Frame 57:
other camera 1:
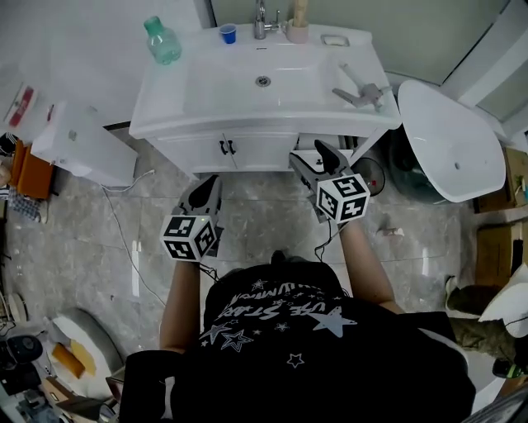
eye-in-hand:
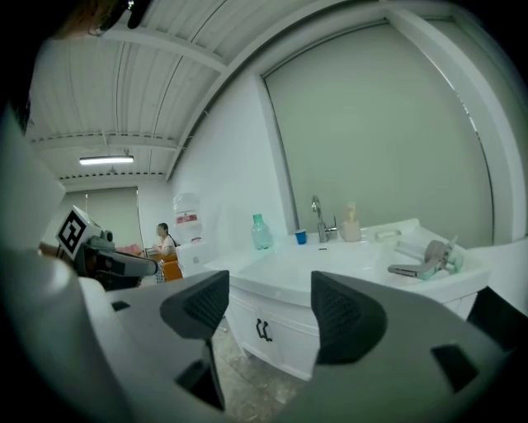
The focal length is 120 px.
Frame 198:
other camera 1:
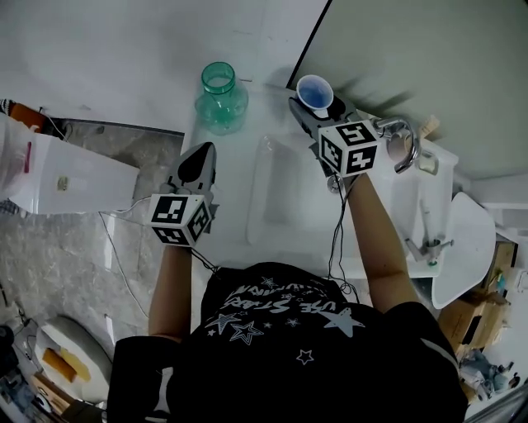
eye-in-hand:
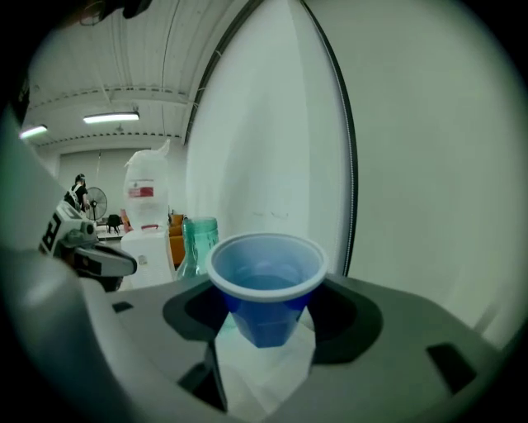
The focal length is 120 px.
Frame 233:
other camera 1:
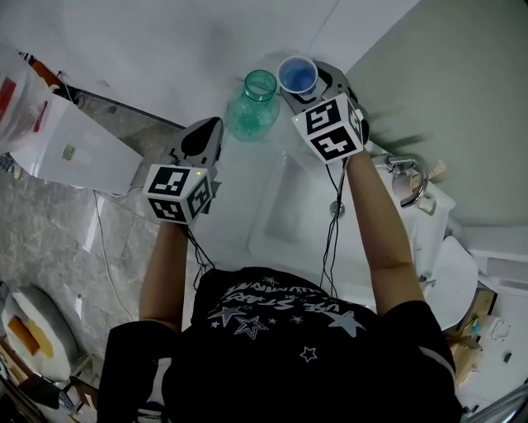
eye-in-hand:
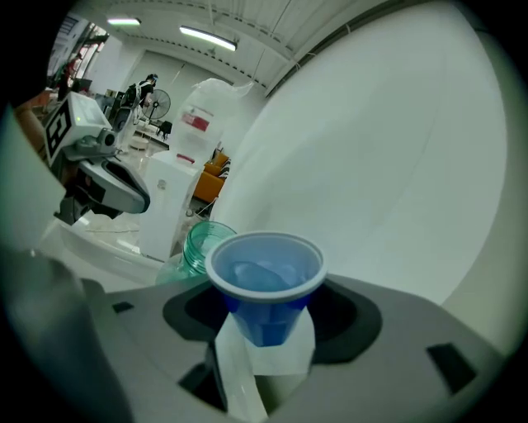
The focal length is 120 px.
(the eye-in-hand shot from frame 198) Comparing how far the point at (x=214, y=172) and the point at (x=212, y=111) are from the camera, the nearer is the point at (x=214, y=172).
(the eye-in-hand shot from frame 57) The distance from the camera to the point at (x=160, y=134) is 182.2 centimeters.
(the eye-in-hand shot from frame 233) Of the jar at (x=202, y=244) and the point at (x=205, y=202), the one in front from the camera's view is the jar at (x=202, y=244).
